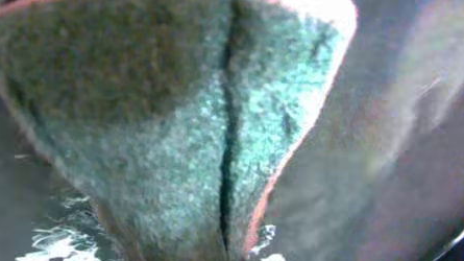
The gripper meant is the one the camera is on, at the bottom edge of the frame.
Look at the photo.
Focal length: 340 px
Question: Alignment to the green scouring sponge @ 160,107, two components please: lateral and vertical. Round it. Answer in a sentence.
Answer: You'd go 0.00 m to the left and 0.05 m up.

